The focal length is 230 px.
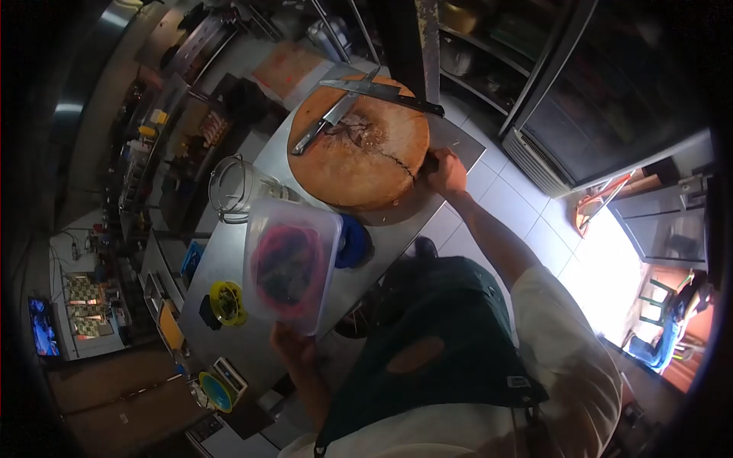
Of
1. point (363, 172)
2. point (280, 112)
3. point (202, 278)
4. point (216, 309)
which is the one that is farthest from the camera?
point (280, 112)

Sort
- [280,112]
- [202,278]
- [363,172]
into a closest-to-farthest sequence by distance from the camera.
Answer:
[363,172]
[202,278]
[280,112]

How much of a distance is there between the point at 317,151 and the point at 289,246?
0.315 m

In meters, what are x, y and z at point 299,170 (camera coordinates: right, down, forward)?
(-0.177, -0.162, 0.604)

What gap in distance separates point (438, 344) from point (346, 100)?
0.616 metres

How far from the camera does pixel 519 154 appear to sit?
1.140 metres

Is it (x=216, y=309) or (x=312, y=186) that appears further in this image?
(x=216, y=309)

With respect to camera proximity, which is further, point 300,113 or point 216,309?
point 216,309

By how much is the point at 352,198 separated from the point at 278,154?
0.357 m

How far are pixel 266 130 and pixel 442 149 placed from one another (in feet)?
5.963

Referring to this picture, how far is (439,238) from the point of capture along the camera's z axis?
1.428m

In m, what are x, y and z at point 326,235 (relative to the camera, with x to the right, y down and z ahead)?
(-0.064, 0.008, 0.381)

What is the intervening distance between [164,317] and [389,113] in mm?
1614

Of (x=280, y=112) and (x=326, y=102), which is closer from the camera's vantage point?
(x=326, y=102)

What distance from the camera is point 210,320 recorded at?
77.3 cm

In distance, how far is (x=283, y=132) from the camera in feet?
2.379

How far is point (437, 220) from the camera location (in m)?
1.478

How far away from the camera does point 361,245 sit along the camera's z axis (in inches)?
24.32

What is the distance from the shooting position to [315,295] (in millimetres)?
394

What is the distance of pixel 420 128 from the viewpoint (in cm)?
52.4

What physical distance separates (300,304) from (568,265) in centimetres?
172.3

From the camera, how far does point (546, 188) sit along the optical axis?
1145mm

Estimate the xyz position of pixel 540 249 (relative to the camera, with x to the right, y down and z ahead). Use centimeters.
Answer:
(116.5, 12.4, 123.5)
